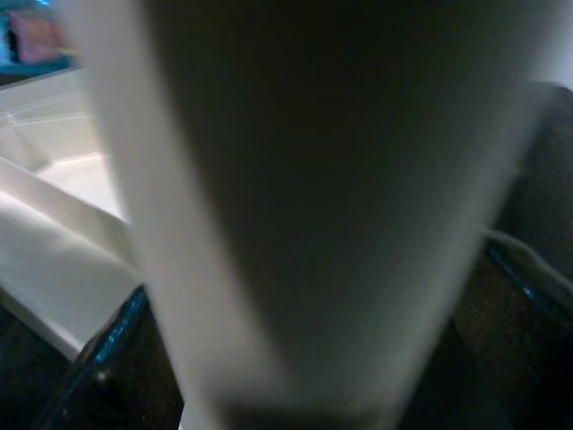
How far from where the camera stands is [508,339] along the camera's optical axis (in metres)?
0.067

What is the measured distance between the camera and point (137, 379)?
6.3 cm

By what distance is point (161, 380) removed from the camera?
67mm

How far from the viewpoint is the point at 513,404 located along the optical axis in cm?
6.5

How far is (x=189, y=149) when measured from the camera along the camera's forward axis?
6.5 cm

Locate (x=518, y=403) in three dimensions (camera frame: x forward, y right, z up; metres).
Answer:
(0.064, 0.041, -0.034)

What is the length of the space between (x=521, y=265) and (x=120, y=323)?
7.8 centimetres

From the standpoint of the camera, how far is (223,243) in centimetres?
6.2

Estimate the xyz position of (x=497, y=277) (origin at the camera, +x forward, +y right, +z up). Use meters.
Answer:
(0.069, 0.040, -0.013)

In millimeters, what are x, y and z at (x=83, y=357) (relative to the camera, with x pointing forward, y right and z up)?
(61, -35, -25)

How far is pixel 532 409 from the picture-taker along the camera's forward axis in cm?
6.1

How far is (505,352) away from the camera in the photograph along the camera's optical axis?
6.8cm

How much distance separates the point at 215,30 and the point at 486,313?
0.236ft

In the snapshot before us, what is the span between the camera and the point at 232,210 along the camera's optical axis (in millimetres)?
61
